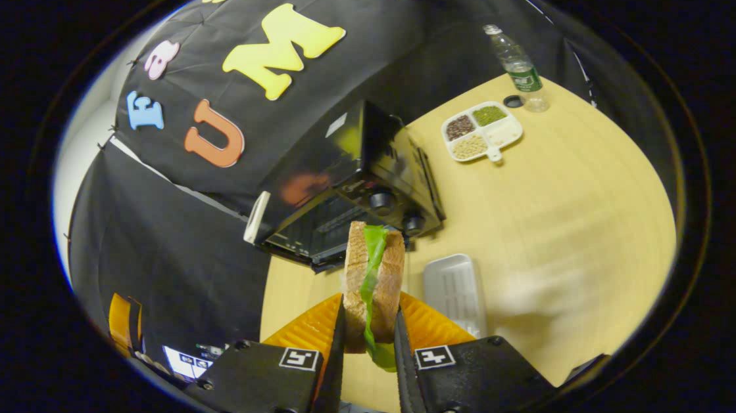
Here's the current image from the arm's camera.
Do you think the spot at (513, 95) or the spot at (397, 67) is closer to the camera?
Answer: The spot at (513, 95).
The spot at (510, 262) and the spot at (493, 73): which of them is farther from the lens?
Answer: The spot at (493, 73).
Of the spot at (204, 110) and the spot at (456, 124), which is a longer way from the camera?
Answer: The spot at (204, 110).
